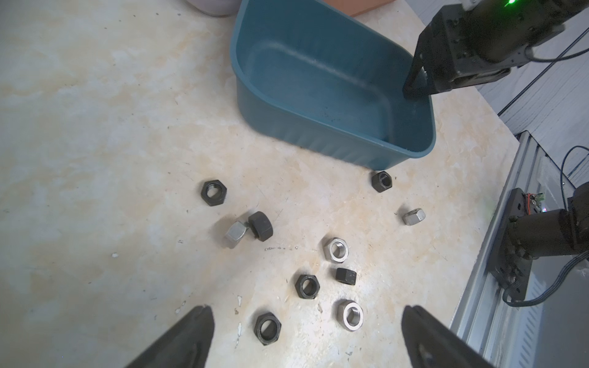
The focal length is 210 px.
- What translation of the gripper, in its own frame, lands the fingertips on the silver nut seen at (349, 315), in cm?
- 4.9 cm to the right, 10.8 cm down and 7.2 cm forward
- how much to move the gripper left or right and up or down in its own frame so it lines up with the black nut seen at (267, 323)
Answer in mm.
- 30 mm to the left and 89 mm down
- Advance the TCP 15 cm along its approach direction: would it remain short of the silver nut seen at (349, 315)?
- No
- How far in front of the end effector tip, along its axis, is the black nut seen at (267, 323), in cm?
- 5.1 cm
